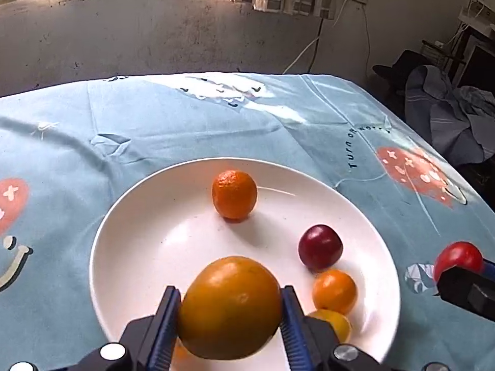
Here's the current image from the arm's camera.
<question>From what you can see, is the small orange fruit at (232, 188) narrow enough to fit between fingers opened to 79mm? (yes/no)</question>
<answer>Yes.</answer>
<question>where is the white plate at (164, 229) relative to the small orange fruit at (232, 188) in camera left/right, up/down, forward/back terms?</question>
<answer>61mm left, 38mm down and 5mm back.</answer>
